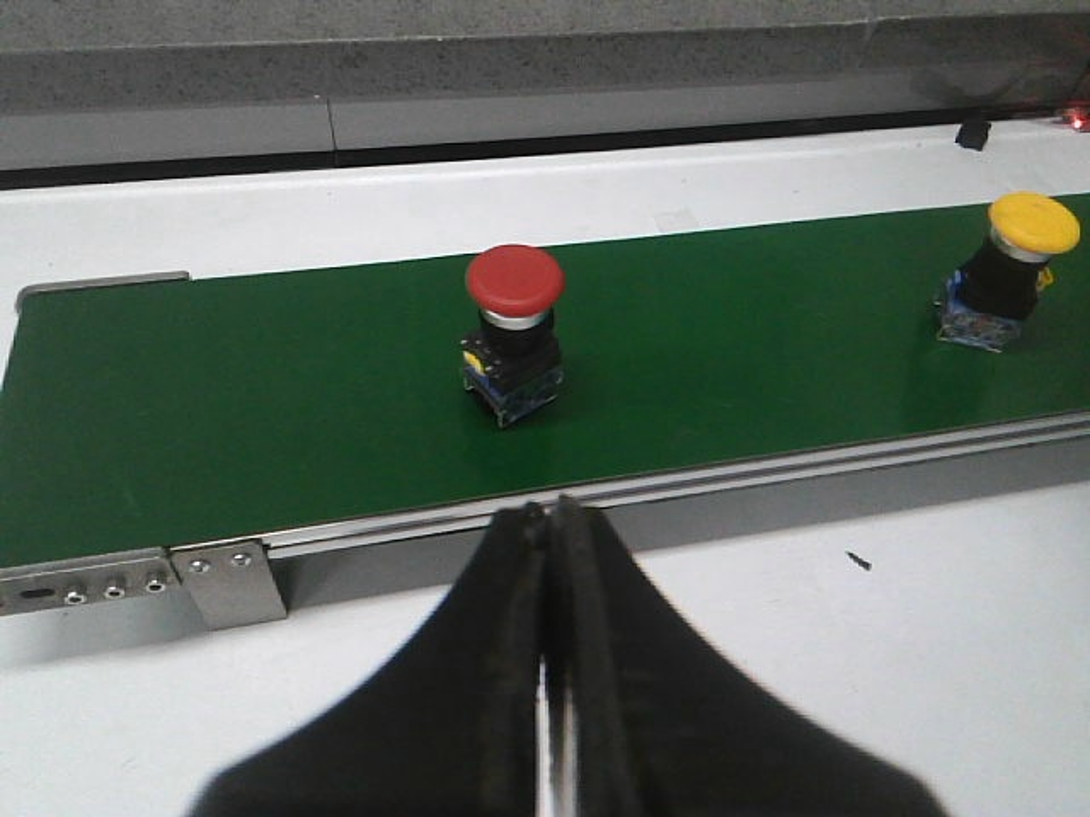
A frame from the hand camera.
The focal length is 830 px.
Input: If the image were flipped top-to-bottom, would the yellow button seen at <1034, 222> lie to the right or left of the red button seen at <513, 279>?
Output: right
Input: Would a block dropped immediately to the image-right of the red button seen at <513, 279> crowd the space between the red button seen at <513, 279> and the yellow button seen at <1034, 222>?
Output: yes
